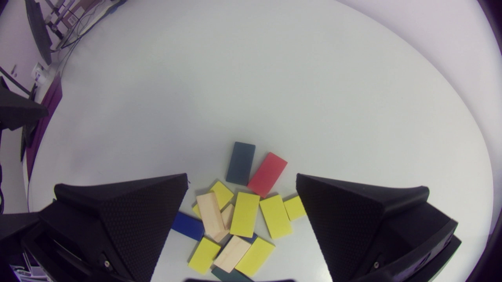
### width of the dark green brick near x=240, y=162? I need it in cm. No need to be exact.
2

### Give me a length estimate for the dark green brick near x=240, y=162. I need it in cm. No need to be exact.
4

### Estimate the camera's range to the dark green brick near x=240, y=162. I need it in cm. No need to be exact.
18

